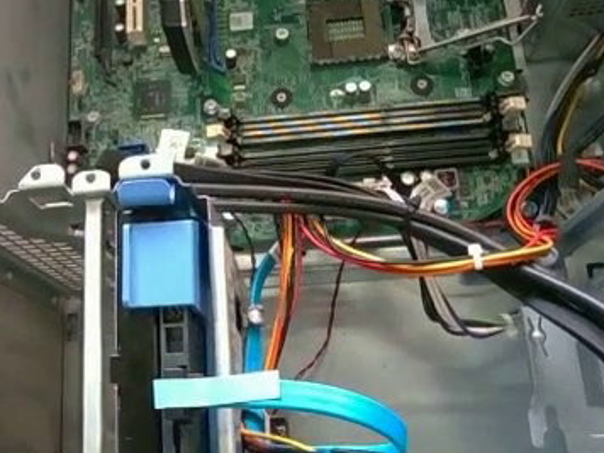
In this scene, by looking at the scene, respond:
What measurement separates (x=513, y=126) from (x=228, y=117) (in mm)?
141

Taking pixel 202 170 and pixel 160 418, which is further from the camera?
pixel 202 170

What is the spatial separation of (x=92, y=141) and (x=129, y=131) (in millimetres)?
22

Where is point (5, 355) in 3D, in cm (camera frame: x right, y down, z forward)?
(-12.6, 5.5, 27.1)

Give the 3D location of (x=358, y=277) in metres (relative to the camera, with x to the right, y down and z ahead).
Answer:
(0.029, 0.027, 0.359)

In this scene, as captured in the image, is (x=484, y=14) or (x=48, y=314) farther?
(x=484, y=14)

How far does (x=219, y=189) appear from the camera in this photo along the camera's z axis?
0.279m

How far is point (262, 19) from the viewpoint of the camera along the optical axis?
387 millimetres

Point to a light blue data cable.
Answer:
(333, 397)

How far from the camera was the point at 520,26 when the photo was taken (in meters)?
0.358

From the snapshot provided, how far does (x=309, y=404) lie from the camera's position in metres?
0.179

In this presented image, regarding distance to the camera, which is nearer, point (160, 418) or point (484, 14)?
point (160, 418)

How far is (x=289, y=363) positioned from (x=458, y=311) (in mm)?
90

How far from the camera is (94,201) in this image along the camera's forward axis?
209 mm

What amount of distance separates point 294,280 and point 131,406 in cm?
11.1

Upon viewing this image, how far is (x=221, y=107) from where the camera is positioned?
0.369m

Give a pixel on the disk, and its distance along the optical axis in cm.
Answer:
(162, 265), 20.0 cm

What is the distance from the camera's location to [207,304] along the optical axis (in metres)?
0.208

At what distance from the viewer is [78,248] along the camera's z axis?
0.869ft
